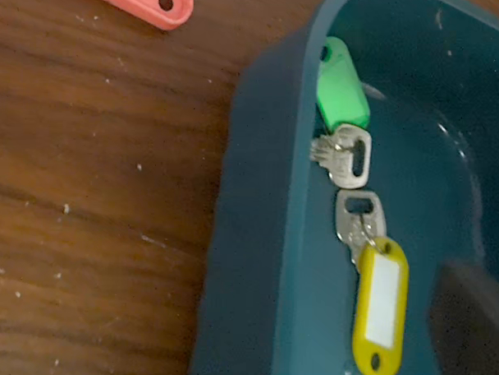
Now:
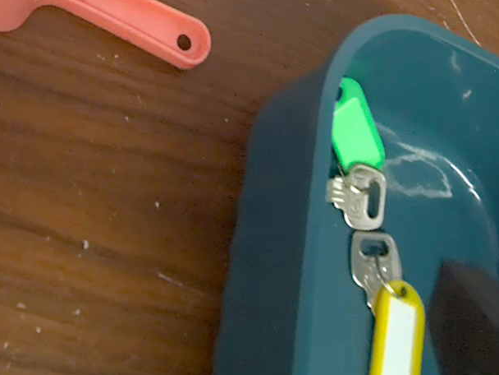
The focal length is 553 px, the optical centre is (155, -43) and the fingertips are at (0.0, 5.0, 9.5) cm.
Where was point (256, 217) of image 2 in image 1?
[240, 178]
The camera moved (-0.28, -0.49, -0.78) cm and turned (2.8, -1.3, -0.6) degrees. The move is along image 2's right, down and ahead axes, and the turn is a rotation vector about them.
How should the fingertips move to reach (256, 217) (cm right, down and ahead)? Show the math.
In image 1: (240, 178)
Lens distortion: small
Without the rotation = (240, 178) rotated by (-2.8, 1.3, 0.6) degrees = (252, 212)
Shift in y = 212 - 217 = -5 px, too small to triangulate
Depth by eye ≈ 18.5 cm
Right of the camera ≈ 3.4 cm
Down from the camera ≈ 8.1 cm
Offset = (right, down, depth) - fingertips = (3.4, 8.1, 18.5) - (0.0, 5.0, 9.5) = (3.4, 3.1, 9.0) cm
Between the fingers? no
